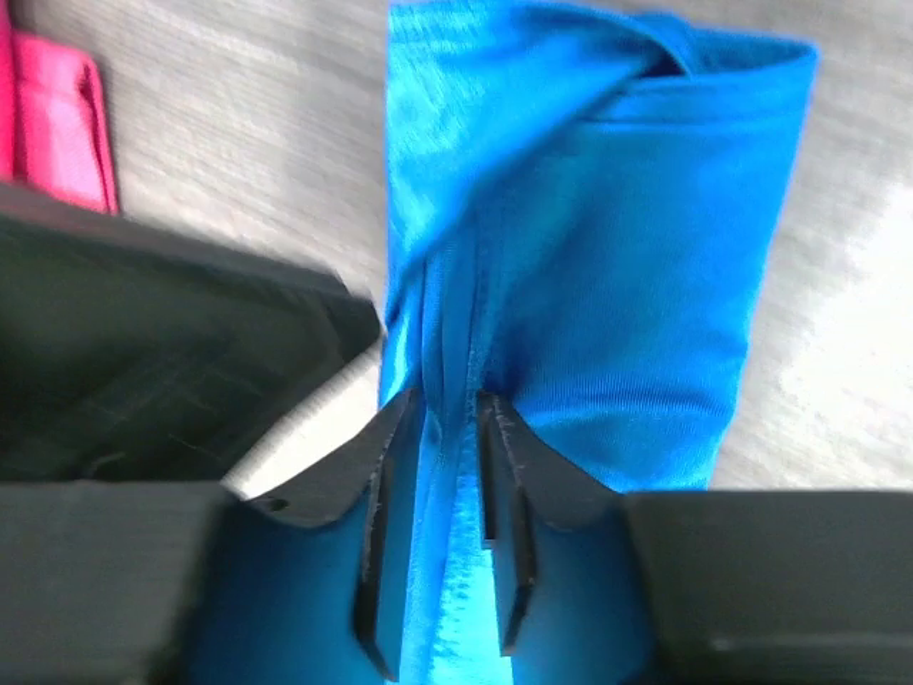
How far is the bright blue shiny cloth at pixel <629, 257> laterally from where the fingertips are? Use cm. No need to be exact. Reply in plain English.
Measured left/right from the fingertips, the bright blue shiny cloth at pixel <629, 257> sits 4 centimeters right.
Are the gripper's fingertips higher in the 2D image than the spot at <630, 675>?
Yes.
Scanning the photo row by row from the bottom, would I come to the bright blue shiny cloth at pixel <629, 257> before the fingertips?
No.
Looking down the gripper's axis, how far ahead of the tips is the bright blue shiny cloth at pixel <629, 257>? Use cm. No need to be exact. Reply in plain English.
Ignoring sideways offset, the bright blue shiny cloth at pixel <629, 257> is ahead of the fingertips along the tool axis by 1 centimeter.
